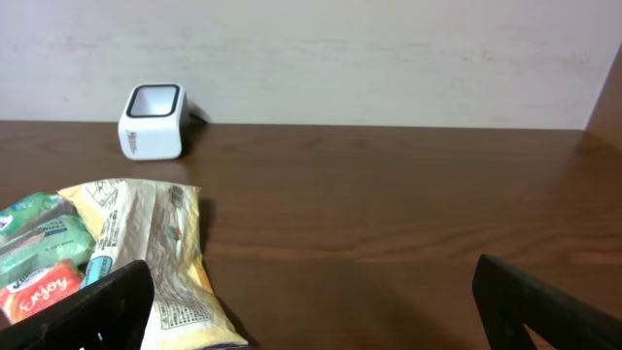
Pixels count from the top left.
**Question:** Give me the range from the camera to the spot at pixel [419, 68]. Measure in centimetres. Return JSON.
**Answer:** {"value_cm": 53.7}

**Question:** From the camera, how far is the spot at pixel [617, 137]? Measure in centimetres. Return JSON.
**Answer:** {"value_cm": 52.6}

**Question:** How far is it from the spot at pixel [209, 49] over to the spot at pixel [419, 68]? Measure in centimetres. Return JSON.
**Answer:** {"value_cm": 35.8}

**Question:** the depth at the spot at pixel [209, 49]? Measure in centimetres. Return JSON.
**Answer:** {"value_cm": 53.0}

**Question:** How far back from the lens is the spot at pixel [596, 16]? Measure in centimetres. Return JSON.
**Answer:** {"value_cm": 48.9}

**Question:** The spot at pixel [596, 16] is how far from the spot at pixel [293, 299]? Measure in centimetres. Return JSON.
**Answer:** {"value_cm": 62.2}

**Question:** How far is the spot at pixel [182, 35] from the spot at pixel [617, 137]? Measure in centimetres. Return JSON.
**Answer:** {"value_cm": 74.8}

